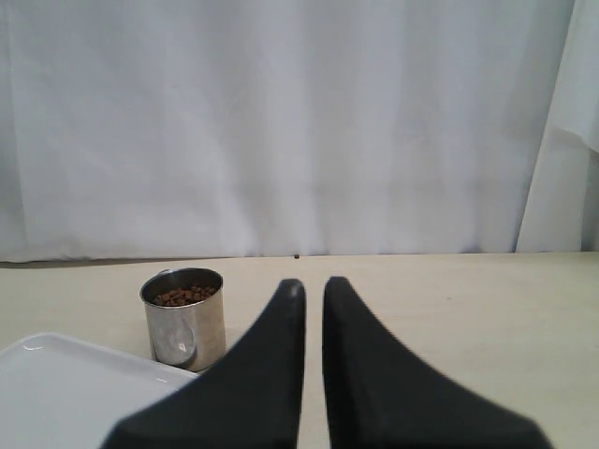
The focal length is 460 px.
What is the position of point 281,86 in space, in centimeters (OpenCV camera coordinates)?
(-2.5, -16.8, 64.9)

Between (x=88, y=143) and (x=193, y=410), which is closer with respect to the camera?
(x=193, y=410)

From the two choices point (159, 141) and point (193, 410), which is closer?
point (193, 410)

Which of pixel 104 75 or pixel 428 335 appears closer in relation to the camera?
pixel 428 335

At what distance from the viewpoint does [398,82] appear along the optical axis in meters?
0.649

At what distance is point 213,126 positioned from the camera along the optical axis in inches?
26.32

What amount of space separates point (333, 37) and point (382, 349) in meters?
0.603

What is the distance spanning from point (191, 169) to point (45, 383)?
339mm

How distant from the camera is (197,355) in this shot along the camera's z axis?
0.459m

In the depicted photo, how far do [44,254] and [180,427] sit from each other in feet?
2.467

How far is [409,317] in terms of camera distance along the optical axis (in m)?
0.553

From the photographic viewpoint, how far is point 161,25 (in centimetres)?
62.1

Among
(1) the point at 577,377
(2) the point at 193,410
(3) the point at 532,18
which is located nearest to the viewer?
(2) the point at 193,410

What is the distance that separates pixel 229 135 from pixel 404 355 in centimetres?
62.0

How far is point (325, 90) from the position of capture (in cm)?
65.1

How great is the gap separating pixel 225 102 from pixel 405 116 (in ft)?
0.851

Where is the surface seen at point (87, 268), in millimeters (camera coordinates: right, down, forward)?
(-319, 95, 700)

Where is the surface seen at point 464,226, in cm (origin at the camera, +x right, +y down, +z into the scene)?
(26.0, 3.3, 72.8)

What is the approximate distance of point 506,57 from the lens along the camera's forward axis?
645 millimetres

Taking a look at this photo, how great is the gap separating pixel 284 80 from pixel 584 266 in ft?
1.676

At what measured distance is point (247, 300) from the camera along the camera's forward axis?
0.597 m

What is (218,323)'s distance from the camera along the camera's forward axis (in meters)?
0.470

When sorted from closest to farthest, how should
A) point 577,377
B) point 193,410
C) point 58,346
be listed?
point 193,410 → point 577,377 → point 58,346
